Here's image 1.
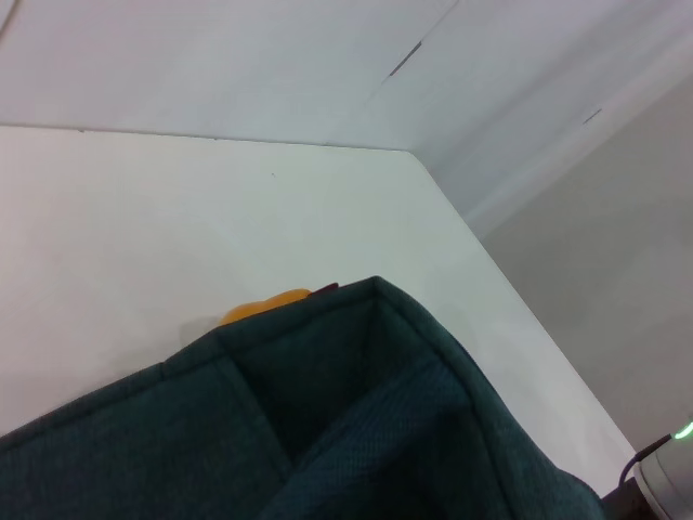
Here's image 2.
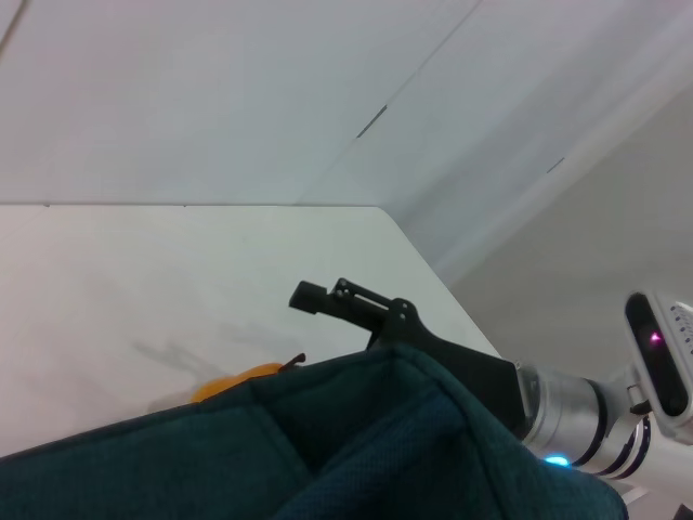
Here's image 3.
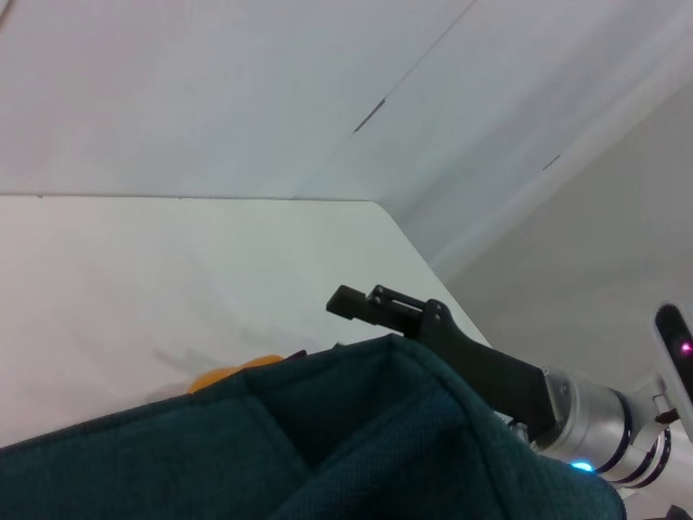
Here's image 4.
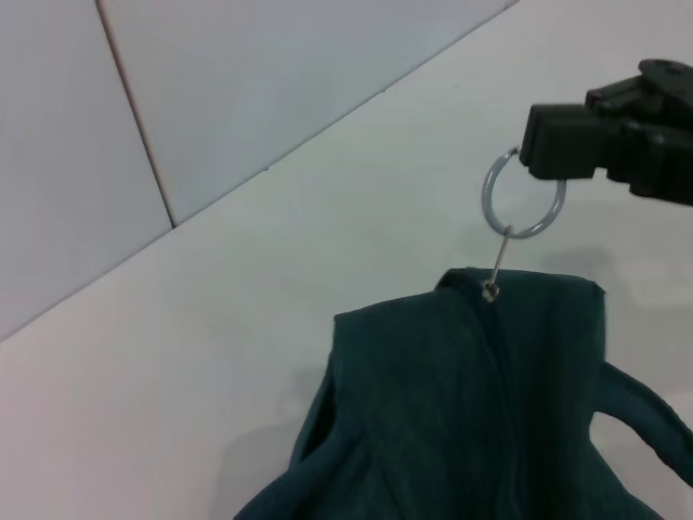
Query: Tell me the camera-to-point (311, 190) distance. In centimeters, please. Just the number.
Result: 49.4
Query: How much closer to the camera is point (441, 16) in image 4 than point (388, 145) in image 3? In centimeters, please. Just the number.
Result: 18.5
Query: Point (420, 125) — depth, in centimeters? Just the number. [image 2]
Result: 73.9
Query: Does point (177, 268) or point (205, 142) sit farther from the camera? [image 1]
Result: point (205, 142)
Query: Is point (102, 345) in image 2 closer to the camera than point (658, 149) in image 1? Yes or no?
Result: Yes
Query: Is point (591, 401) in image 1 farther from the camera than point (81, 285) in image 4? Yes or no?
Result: Yes
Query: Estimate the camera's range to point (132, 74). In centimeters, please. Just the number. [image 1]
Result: 44.8
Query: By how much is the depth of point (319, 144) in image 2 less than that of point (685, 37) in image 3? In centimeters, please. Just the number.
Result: 49.5
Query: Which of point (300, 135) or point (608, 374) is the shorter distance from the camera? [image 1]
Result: point (300, 135)
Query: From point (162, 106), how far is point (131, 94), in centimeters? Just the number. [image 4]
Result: 2.3
